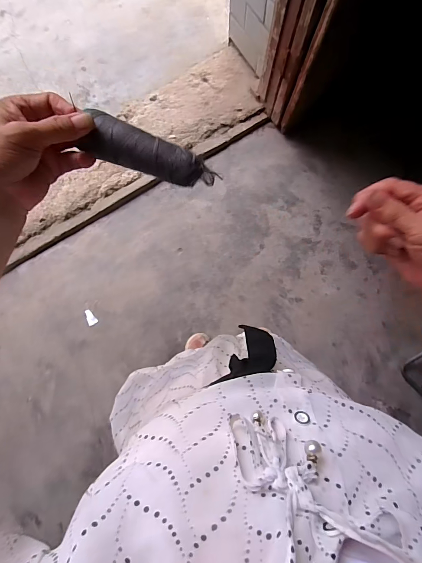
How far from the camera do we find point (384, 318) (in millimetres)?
1230

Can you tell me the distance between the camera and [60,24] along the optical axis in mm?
1403

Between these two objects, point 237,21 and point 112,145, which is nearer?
point 112,145

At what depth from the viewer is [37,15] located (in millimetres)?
1408

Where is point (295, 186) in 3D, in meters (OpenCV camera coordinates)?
(0.356, -0.398, 1.313)

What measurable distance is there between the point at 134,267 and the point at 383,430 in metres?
1.09

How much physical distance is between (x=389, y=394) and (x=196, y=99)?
1.38m

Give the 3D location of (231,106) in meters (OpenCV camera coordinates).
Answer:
(0.082, -0.714, 1.277)

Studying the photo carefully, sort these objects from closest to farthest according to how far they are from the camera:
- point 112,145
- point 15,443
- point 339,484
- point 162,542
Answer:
point 162,542 < point 339,484 < point 112,145 < point 15,443

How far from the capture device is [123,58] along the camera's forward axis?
1.36 m

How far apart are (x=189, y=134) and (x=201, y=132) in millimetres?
52

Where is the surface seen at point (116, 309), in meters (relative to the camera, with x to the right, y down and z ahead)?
(-0.371, 0.108, 1.223)

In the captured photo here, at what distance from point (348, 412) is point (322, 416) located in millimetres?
22

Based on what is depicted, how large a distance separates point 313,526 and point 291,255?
1141mm

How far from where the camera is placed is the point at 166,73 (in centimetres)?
136.3

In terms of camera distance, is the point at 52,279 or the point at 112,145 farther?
the point at 52,279

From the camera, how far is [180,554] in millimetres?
163

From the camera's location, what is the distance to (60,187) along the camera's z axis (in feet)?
3.89

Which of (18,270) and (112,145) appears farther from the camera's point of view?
(18,270)

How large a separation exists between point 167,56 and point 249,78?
39.6 cm

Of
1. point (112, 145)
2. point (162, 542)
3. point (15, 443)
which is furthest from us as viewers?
point (15, 443)

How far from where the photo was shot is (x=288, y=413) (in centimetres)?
26.3

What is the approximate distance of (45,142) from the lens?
25.3 cm
